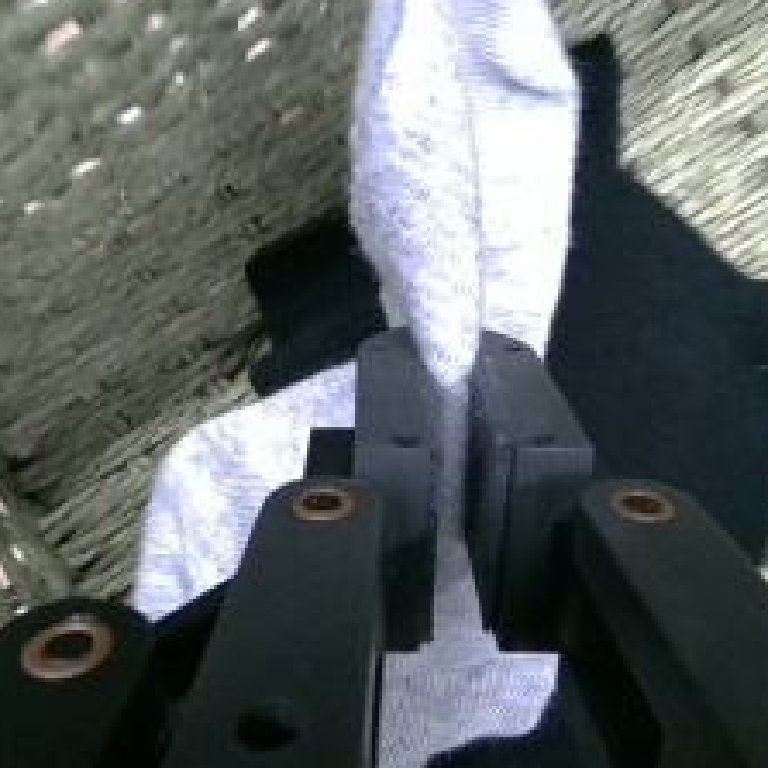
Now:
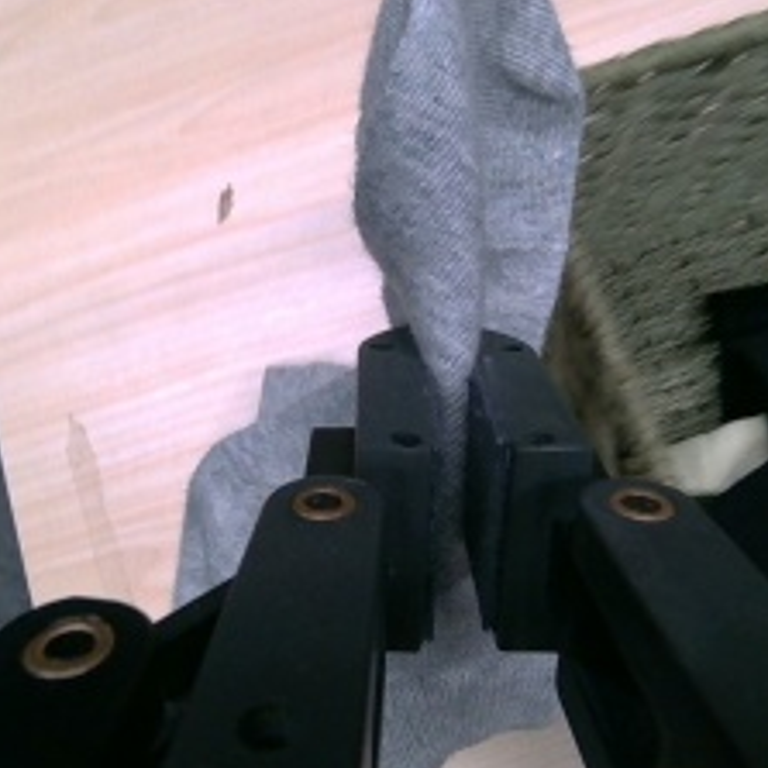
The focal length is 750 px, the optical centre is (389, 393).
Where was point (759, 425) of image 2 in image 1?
hidden
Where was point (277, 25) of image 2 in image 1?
out of view
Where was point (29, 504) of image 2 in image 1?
out of view
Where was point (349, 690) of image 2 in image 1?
on the gripper
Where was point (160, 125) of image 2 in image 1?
out of view
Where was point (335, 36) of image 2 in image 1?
out of view
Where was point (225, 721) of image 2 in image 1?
on the gripper
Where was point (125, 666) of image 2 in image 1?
on the gripper
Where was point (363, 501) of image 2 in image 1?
on the gripper
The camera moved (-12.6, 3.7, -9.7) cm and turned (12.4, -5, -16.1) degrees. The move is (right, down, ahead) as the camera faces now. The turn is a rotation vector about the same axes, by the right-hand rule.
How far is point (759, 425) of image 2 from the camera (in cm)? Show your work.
Match in image 1: hidden, so can't triangulate
Depth ≈ 23.5 cm
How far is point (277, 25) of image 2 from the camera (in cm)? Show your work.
Match in image 1: out of view, so can't triangulate
Depth ≈ 31.8 cm
